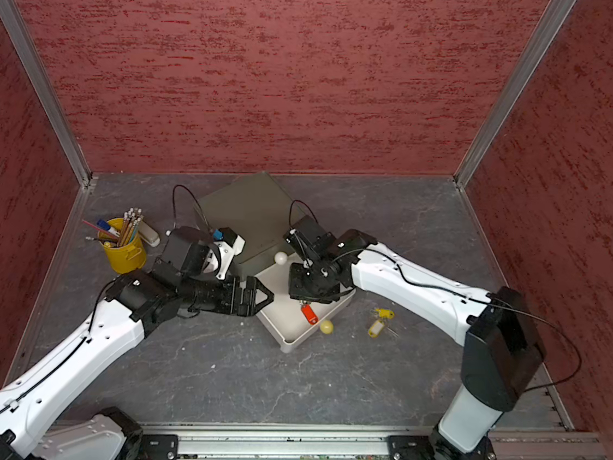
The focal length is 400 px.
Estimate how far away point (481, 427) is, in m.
0.57
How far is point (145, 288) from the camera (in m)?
0.54
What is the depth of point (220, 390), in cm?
83.6
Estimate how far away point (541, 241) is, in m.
0.94
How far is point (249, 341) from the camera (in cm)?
90.5
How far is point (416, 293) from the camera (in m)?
0.52
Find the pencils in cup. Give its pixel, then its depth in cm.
(121, 237), 93.7 cm
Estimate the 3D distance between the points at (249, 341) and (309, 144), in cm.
59.5
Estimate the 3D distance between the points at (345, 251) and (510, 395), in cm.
26.5
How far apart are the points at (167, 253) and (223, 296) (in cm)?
13.5
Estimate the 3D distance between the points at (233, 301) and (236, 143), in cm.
63.9
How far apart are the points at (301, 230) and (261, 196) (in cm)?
23.7
